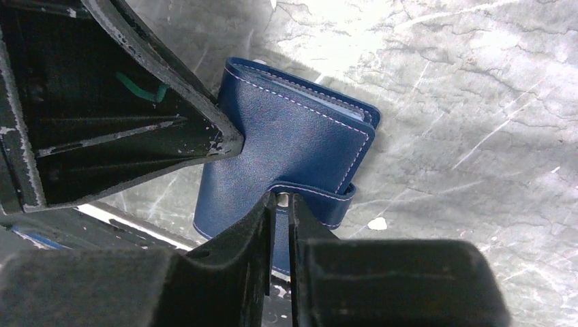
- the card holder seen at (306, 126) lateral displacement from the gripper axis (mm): 11 to the right
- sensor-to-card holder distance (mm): 133
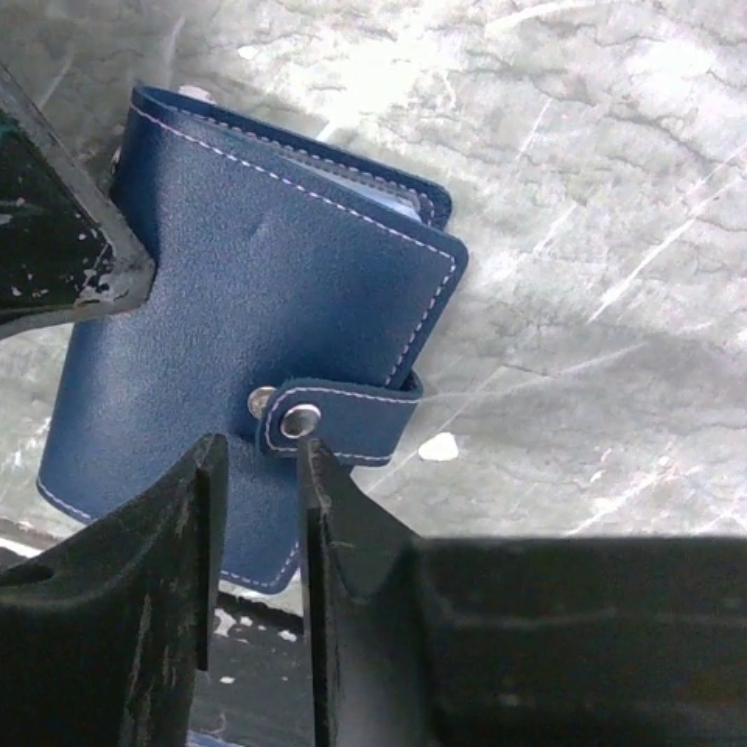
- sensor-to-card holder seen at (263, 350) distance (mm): 153
